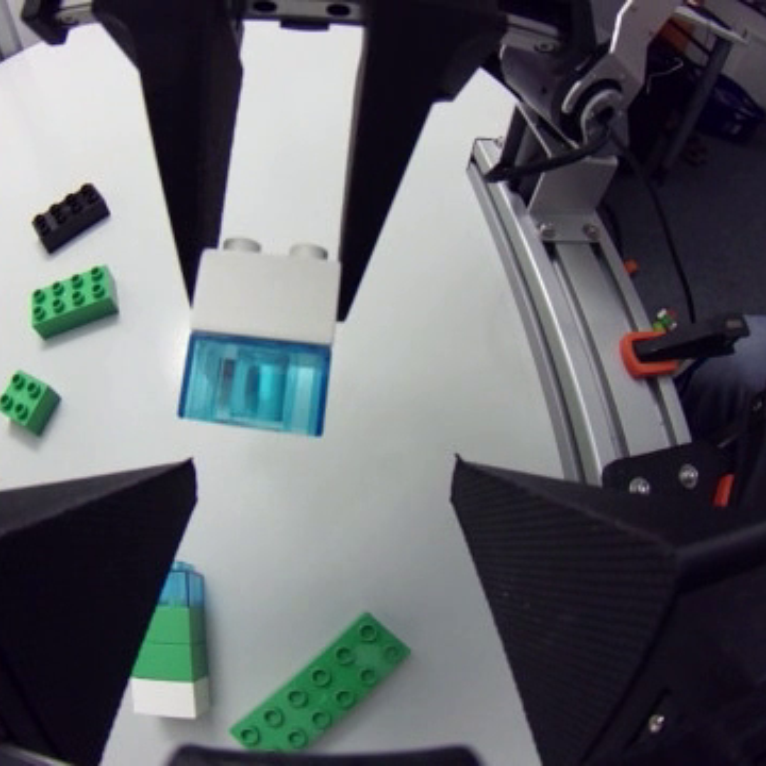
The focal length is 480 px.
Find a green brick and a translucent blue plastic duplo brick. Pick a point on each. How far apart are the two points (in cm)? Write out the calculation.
Green brick: pixel (335, 681), depth ≈ 19.0 cm
Translucent blue plastic duplo brick: pixel (254, 381), depth ≈ 10.1 cm
Offset across the image ≈ 15.3 cm
Depth offset = 19.0 - 10.1 = 8.9 cm
Distance = sqrt(offset across the image^2 + depth offset^2) = sqrt(15.3^2 + 8.9^2) = 17.7 cm
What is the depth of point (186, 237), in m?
0.105
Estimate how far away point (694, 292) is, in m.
1.207
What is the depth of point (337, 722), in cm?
19.4
